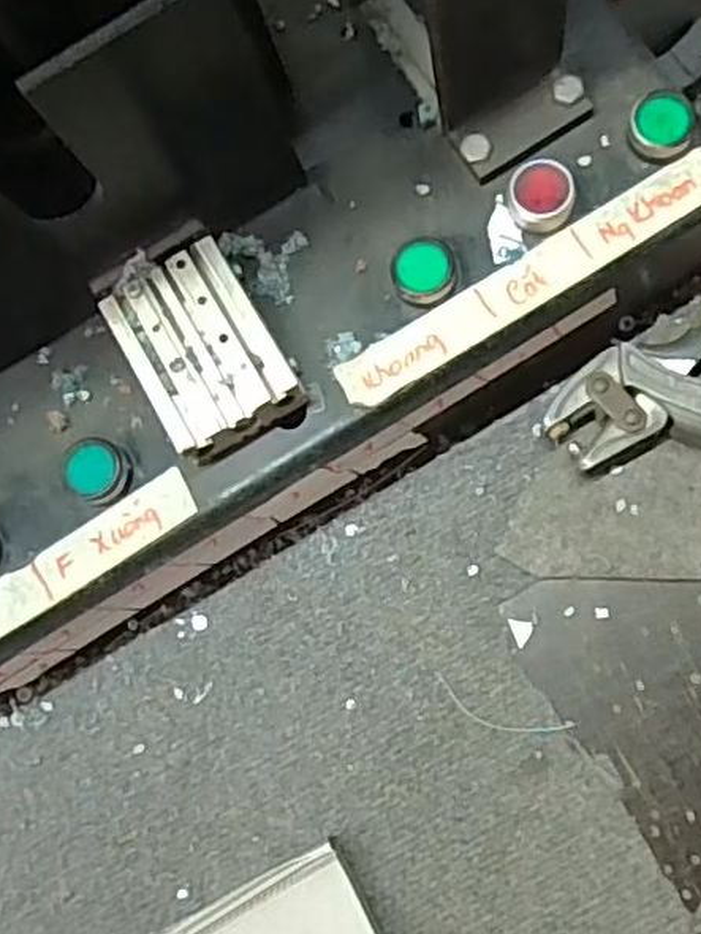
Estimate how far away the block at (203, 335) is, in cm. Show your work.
Endpoints: (136, 257), (239, 446)
Physical size ≈ 9.4 cm
Size in the image = sqrt((239 - 136)^2 + (446 - 257)^2) = 215 px
Focal length ≈ 890 px
Distance = focal length * physical size / size in the image = 890 * 9.4 / 215 = 38.9 cm
